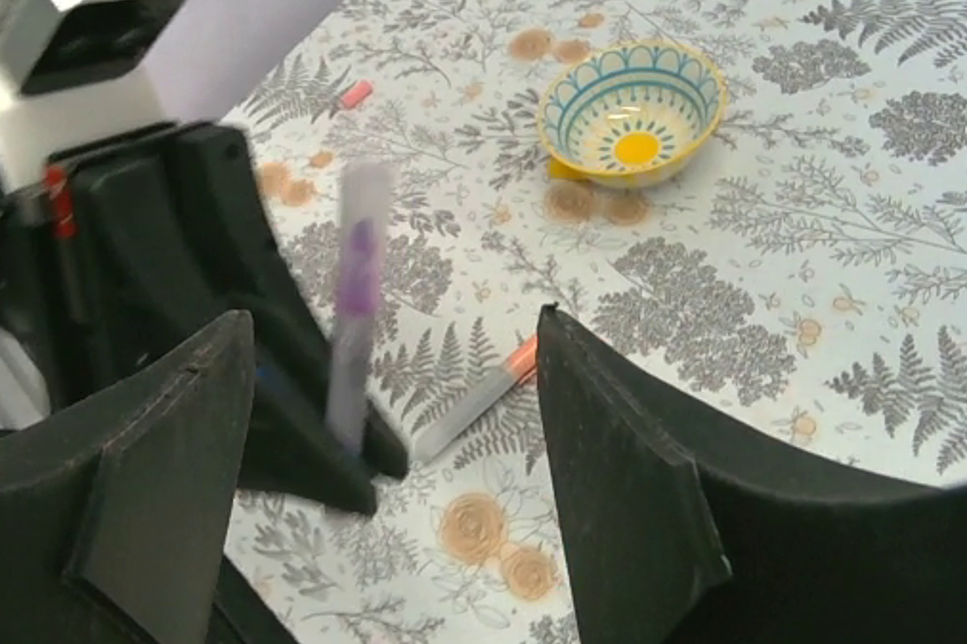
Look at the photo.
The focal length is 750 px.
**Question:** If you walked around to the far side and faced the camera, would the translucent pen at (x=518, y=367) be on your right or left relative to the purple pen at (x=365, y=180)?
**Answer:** left

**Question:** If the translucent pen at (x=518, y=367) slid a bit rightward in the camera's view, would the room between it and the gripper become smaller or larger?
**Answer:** larger

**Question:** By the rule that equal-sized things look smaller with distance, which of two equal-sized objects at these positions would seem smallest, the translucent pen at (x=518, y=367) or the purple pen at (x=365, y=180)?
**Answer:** the translucent pen

